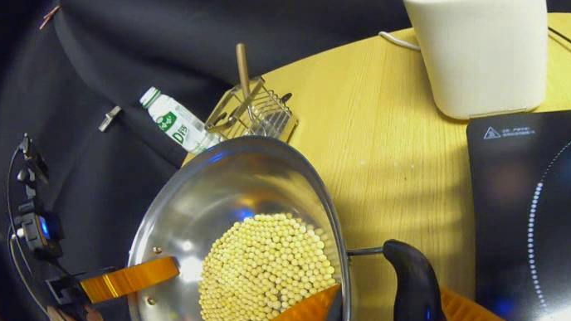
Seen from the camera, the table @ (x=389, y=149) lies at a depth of 28.1 cm.
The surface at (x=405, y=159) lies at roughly 25.9 cm from the camera.
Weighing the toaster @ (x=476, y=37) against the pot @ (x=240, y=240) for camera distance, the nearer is the toaster.
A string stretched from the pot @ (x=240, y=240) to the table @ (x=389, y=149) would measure 19.8 cm.
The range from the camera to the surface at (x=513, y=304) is 8.9 cm.
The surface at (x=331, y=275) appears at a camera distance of 18.3 cm.
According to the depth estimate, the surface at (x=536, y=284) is 8.5 cm from the camera.
